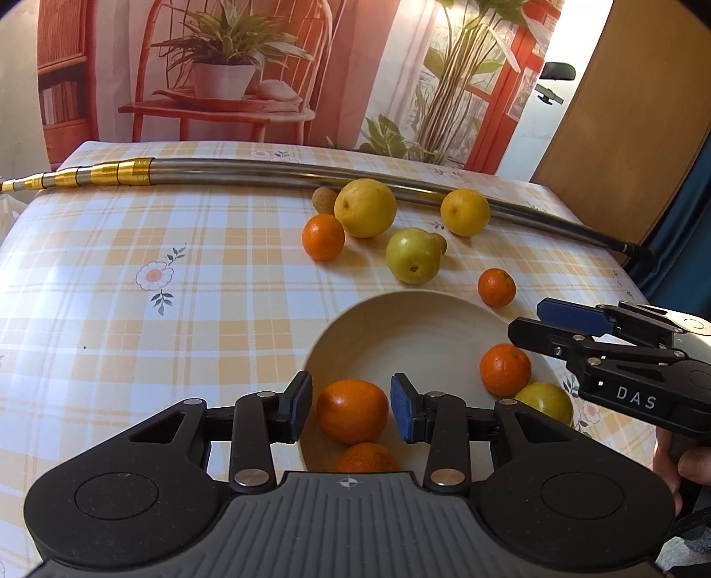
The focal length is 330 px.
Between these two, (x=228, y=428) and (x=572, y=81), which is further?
(x=572, y=81)

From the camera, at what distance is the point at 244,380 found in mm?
194

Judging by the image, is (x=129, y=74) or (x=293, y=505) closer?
(x=293, y=505)

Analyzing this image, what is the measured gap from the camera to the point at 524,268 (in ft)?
1.174

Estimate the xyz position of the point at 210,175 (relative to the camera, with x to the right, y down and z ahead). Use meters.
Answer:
(-0.145, -0.131, 0.310)

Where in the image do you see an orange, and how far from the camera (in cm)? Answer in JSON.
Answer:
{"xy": [353, 411], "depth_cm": 16.0}

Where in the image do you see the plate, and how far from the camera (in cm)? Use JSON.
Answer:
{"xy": [400, 324], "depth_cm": 23.8}

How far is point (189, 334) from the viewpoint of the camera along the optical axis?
20.4 centimetres

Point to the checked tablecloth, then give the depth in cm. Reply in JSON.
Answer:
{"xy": [133, 320], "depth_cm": 19.7}

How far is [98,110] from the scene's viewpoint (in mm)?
512

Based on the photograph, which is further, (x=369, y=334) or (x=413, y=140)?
(x=413, y=140)

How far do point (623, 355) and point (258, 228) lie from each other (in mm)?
291

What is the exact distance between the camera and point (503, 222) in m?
0.424

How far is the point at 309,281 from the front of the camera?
0.262 m

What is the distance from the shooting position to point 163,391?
0.174m

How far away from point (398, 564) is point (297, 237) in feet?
0.918

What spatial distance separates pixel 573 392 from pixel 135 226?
432mm

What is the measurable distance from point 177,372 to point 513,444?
0.187 m

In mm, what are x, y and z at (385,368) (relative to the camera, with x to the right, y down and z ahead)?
(24, 45, 218)

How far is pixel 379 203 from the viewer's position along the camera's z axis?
0.919 ft
